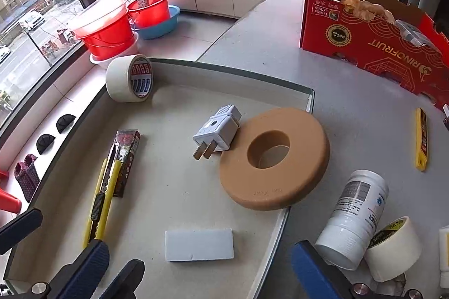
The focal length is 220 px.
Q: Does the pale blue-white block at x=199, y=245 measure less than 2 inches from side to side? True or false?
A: True.
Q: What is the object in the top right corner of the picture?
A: A red cardboard box
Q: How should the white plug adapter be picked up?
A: Grip its plastic body, not the metal prongs
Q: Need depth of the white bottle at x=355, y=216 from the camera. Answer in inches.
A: 4.8 inches.
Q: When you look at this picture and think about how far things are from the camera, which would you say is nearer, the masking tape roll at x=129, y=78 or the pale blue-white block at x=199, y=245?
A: The pale blue-white block.
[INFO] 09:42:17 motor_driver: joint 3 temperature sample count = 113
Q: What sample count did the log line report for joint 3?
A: The log line reported a sample count of 113 for joint 3.
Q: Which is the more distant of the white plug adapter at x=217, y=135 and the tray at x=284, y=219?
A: The white plug adapter.
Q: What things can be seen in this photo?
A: Tray, tape rolls, plug adapter, brown ring, yellow cutters, white block, white bottle, red box, buckets
